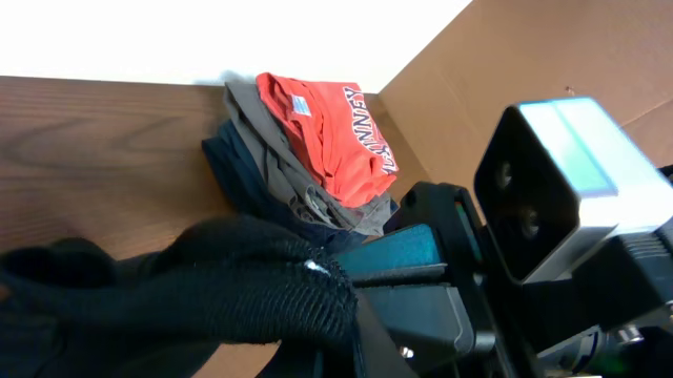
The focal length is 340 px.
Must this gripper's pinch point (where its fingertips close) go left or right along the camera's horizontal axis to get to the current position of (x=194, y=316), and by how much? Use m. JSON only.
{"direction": "left", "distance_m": 0.032}

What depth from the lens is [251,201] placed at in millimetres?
486

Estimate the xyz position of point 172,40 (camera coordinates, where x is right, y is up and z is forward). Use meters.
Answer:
(-0.230, 0.207, 0.470)

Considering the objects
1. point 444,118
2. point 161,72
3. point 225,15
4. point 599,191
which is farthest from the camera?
point 444,118

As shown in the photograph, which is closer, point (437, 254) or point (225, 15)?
point (437, 254)

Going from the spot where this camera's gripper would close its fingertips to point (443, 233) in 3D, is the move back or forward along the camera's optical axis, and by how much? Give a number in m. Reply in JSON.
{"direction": "forward", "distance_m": 0.035}

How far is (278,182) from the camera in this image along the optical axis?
450mm

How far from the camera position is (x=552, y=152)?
0.083 meters

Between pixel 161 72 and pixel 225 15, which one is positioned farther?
pixel 161 72

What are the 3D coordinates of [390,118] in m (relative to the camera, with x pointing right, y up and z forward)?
(0.143, 0.199, 0.953)

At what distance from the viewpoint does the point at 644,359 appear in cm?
16.0

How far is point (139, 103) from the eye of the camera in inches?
19.07

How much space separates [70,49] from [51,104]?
0.231 feet

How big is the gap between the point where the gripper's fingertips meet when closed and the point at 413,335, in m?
0.028

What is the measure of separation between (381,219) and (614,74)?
1.648 feet

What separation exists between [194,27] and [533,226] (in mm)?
512

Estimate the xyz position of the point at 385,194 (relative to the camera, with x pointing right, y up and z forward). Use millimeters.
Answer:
(79, -9, 586)

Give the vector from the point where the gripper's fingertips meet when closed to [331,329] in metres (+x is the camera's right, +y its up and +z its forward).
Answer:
(-0.001, 0.003, -0.019)

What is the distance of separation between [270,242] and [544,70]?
782 mm

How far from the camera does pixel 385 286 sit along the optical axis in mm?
114

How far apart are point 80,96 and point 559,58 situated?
812 millimetres

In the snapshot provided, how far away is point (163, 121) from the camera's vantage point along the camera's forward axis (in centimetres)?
49.5

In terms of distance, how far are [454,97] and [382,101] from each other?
0.215 m

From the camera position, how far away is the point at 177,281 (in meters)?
0.080

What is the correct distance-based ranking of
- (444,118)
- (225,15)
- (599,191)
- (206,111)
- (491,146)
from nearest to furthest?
(599,191), (491,146), (225,15), (206,111), (444,118)

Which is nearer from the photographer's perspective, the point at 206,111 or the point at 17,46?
the point at 17,46

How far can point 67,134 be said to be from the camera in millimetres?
402
